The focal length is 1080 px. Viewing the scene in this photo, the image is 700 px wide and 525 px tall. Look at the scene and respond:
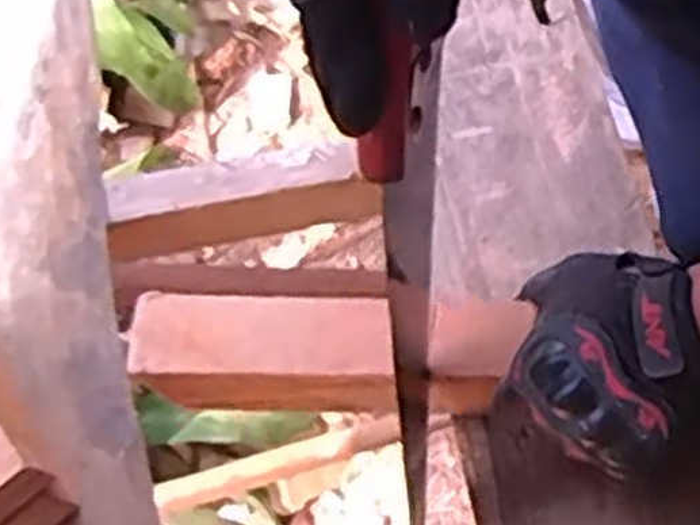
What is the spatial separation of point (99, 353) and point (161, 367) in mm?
143

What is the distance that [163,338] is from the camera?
2.013ft

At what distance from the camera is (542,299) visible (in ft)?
1.872

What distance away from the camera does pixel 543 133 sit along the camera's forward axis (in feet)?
2.371

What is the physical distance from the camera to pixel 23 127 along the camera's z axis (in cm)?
81.6

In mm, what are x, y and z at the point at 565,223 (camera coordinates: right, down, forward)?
(140, -25, 691)

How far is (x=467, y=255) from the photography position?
2.276 ft

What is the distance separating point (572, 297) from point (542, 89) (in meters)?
0.235

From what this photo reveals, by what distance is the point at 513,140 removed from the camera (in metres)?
0.726

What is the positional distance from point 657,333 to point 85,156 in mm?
470

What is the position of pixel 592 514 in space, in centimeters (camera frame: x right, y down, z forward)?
(14.2, 14.9, 62.8)

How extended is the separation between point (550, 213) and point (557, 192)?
0.61 inches

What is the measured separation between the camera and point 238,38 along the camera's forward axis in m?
1.628

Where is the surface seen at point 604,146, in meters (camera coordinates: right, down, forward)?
(0.171, -0.078, 0.707)

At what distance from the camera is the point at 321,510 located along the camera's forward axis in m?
1.509

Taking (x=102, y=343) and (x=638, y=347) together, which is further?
(x=102, y=343)

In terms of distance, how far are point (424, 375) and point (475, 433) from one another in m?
0.093

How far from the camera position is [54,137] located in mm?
814

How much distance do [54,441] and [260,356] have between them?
17.7cm
